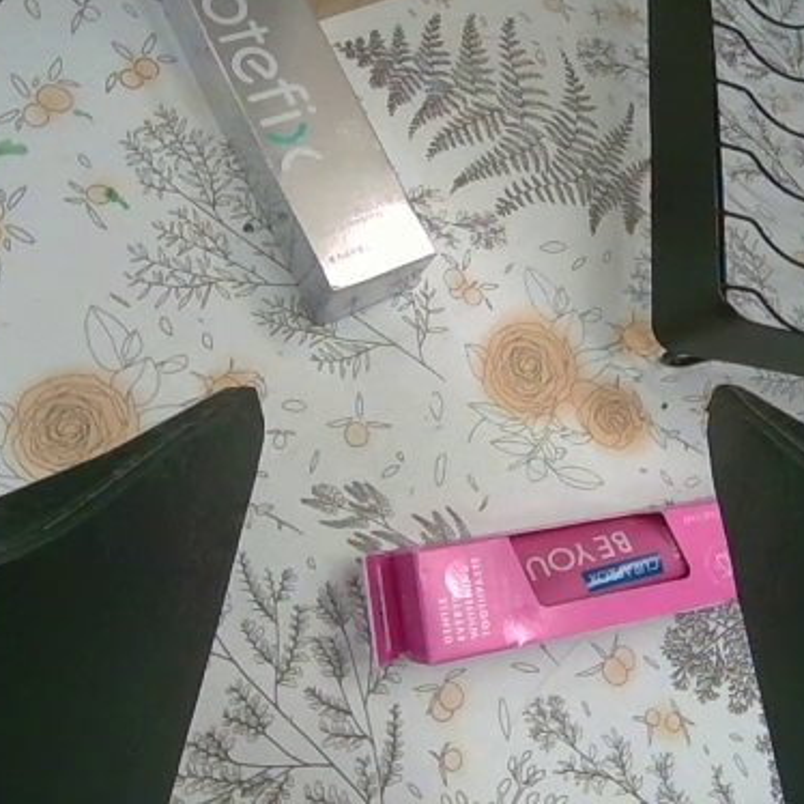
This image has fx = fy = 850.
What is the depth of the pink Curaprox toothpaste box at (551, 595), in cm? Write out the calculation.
Real size ~ 3.8 cm
Edges: (541, 532), (558, 638)
Size in the image = sqrt((558 - 541)**2 + (638 - 532)**2) = 107 px
Distance = focal length * real size / size in the image = 850 * 3.8 / 107 = 30.2 cm
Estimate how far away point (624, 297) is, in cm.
37.7
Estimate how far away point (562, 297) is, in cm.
36.6
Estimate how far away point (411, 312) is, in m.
0.341
